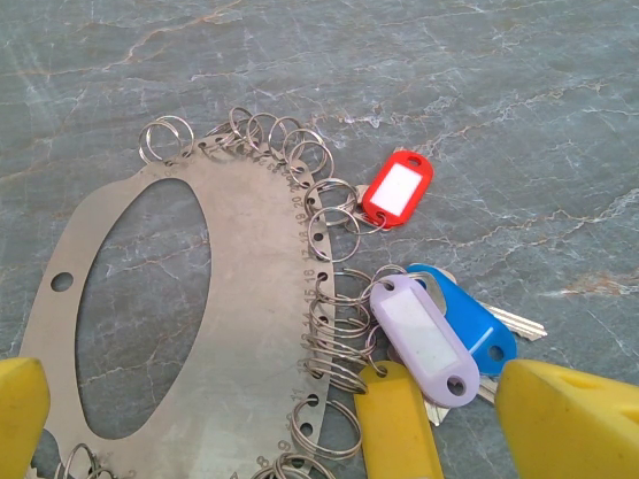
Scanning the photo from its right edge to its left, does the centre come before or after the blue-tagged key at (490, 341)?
after
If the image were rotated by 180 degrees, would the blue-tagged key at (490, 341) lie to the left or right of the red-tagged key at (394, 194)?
left
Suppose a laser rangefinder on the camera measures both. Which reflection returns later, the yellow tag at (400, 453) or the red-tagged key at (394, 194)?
the red-tagged key
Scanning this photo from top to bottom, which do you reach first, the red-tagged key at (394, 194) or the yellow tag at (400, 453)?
the red-tagged key
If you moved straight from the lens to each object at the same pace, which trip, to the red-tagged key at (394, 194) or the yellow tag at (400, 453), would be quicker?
the yellow tag
